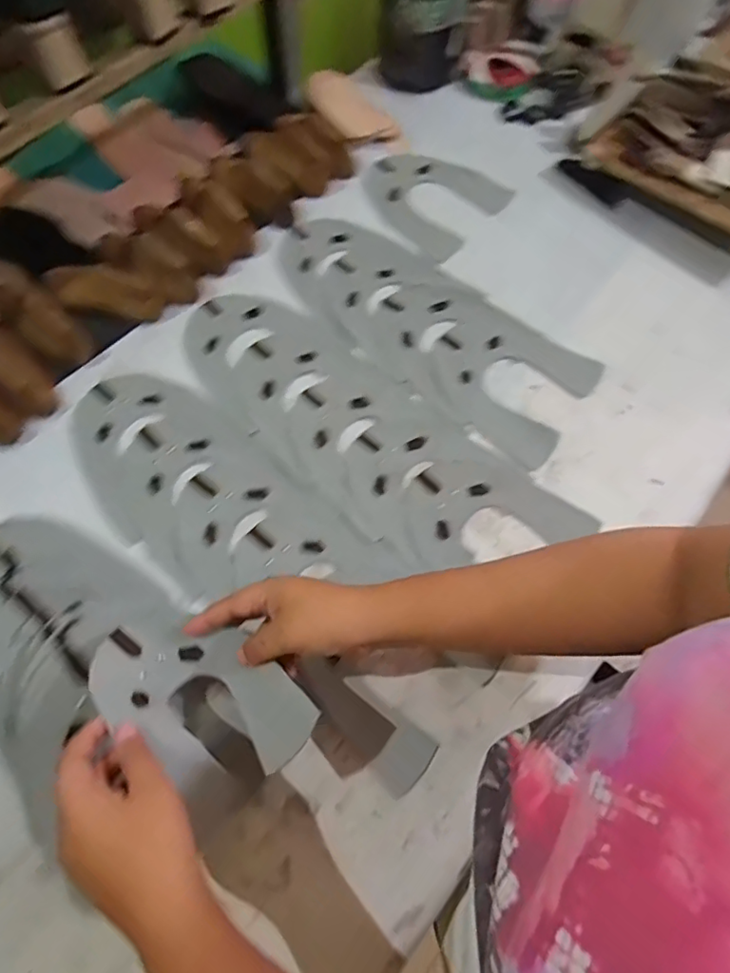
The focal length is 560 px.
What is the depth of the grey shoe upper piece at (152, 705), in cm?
38.8
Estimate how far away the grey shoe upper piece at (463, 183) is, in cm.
68.7
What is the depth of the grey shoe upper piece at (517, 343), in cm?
59.0
